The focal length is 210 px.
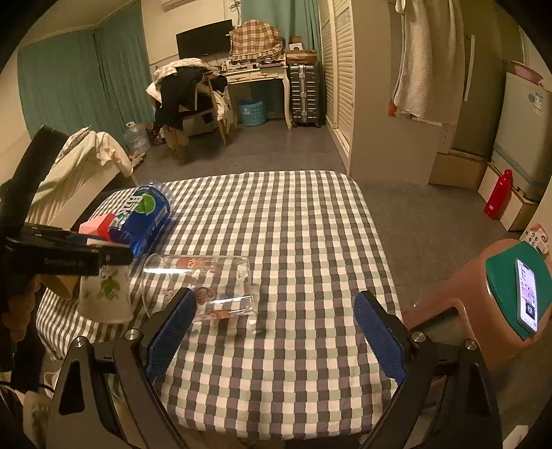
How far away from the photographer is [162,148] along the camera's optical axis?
2.196 m

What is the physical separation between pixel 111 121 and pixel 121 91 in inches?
21.80

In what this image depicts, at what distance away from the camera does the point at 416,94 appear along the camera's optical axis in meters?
0.763

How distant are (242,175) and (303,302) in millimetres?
275

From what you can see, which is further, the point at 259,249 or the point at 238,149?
the point at 238,149

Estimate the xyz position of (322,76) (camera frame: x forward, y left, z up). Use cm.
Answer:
(181.6, -49.8, 167.9)

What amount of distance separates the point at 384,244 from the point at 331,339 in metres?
0.875

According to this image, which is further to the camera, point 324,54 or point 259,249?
point 324,54

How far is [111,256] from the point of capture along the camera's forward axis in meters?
0.152

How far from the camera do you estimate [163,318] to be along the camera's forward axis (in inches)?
3.04

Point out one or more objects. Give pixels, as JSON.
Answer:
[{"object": "clear plastic cup", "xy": [200, 283]}, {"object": "phone", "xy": [524, 294]}]

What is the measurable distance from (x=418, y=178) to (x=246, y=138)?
162.8cm

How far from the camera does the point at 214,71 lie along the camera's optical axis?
1.452m

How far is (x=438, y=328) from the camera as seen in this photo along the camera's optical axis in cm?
54.4

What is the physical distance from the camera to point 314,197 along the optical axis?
1.083ft

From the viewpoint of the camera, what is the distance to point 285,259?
0.818 ft

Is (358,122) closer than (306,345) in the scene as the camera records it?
No

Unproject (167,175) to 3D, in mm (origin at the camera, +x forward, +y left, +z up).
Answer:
(1638, 944, 496)
